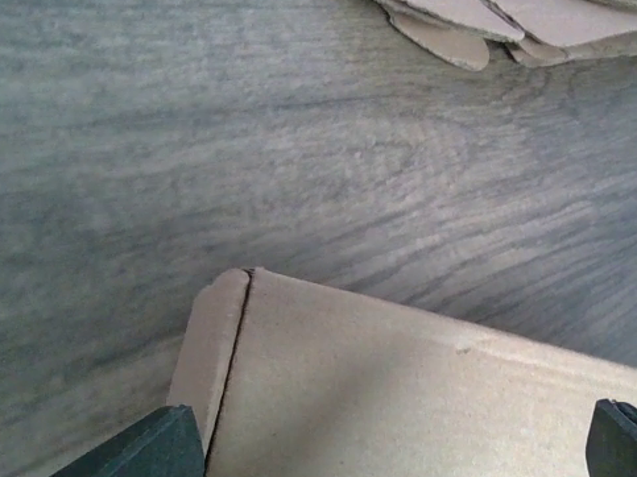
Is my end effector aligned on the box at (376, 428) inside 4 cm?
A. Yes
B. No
A
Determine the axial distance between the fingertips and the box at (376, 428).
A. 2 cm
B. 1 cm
A
